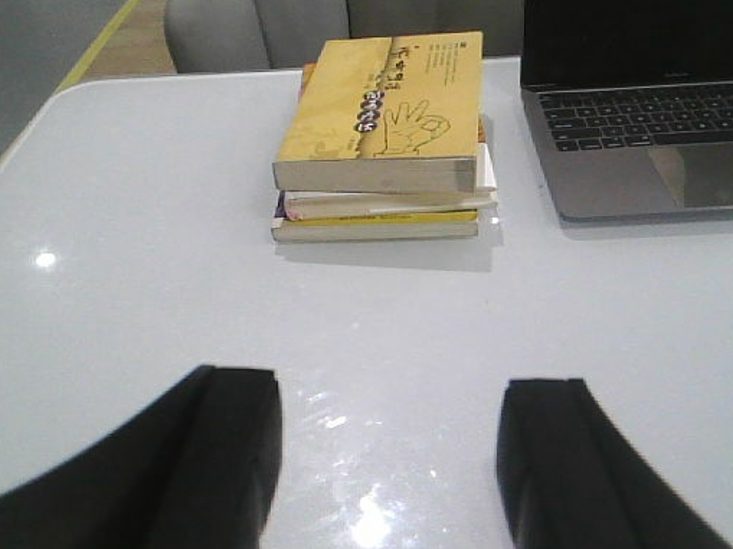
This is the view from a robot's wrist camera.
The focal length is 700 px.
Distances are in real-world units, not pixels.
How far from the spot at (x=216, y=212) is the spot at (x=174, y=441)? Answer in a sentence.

A straight line from the spot at (x=174, y=441) to the spot at (x=216, y=212) would be 489 millimeters long.

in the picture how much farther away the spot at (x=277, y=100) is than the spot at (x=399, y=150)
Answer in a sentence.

The range offset of the spot at (x=277, y=100) beyond the spot at (x=399, y=150) is 220 millimeters.

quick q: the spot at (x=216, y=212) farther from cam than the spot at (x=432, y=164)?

yes

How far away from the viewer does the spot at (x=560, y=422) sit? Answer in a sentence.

The picture puts the spot at (x=560, y=422) at a depth of 99 millimeters.

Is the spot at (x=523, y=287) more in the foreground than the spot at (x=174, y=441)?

no

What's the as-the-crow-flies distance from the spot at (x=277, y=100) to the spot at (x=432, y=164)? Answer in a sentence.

distance from the spot at (x=277, y=100) to the spot at (x=432, y=164) is roughly 283 millimeters

